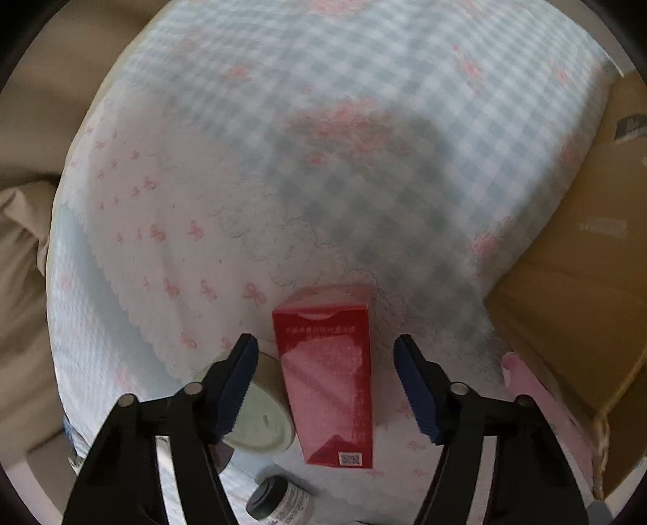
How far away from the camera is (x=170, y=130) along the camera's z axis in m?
0.139

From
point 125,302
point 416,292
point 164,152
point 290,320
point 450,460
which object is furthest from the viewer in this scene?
point 125,302

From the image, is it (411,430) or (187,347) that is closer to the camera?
(411,430)

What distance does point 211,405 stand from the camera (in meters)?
0.064

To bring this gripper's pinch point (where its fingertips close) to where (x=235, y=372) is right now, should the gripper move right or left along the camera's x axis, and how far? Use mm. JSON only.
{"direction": "left", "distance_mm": 34}

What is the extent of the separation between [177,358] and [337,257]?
0.152m

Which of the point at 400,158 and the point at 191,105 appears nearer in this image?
the point at 400,158

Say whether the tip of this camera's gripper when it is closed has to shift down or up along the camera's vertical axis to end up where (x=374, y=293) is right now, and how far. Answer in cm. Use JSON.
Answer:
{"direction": "up", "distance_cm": 2.7}

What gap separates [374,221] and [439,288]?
48 mm

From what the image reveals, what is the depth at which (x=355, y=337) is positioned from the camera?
0.303 feet

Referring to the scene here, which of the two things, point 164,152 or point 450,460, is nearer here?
point 450,460

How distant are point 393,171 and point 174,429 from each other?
136 millimetres

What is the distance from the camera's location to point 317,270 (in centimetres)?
13.0

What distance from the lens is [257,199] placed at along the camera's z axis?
0.131 meters

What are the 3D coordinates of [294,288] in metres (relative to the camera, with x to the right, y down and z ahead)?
(-0.016, 0.008, 0.135)

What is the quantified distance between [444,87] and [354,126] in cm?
6.0

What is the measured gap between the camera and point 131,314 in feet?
0.580

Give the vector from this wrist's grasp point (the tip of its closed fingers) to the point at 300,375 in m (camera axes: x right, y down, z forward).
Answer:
(-0.011, 0.008, -0.027)

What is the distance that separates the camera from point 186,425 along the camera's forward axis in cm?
5.1

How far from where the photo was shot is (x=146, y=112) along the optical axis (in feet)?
0.469

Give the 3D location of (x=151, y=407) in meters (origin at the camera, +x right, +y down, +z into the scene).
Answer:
(-0.059, 0.045, 0.060)

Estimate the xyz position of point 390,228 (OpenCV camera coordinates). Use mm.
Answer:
(33, -23, 118)

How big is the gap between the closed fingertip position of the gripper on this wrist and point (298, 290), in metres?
0.031

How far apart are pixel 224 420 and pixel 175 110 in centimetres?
20.6

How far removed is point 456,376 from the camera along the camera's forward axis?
122 mm

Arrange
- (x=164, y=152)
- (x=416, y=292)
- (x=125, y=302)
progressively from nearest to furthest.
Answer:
1. (x=416, y=292)
2. (x=164, y=152)
3. (x=125, y=302)

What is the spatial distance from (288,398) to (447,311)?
0.096 meters
